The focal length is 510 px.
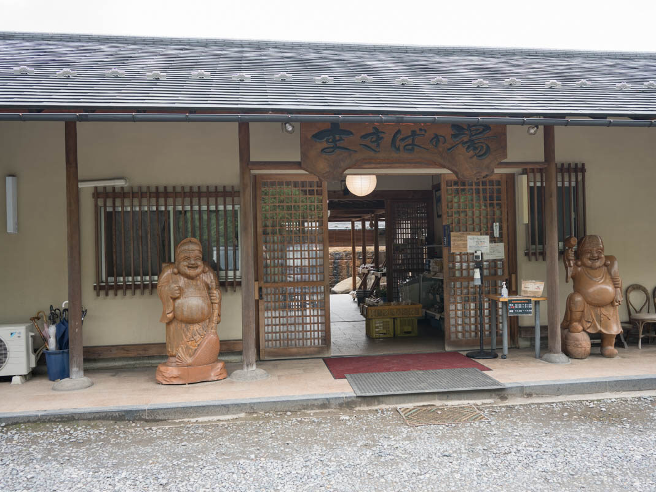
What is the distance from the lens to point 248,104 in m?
5.20

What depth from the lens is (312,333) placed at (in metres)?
7.13

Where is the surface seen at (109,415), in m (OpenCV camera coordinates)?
(-2.06, 1.60, 4.91)

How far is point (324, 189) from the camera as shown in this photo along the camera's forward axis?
279 inches

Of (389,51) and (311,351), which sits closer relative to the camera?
(311,351)

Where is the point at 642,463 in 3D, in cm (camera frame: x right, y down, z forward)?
(229, 158, 366)

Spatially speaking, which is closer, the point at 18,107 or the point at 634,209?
the point at 18,107

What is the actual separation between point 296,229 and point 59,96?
319cm

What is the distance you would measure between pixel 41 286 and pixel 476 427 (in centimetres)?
550

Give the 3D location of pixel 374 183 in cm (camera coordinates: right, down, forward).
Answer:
(74, -100, 818)

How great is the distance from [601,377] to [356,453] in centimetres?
313

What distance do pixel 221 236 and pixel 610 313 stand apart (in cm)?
515

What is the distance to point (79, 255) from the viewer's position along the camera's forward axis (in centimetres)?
572

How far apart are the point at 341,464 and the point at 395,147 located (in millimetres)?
3562

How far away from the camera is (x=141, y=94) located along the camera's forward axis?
5319mm

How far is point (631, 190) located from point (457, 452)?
5423 mm

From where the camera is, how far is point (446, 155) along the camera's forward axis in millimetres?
6061

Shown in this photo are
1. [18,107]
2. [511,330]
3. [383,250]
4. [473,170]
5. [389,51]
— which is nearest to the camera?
[18,107]

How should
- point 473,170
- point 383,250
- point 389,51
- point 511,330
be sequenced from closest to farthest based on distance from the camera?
point 473,170 → point 511,330 → point 389,51 → point 383,250

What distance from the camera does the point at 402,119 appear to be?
5.29 metres

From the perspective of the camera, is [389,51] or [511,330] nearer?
[511,330]

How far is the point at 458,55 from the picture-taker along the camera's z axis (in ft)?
28.5

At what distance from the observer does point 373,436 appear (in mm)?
4385
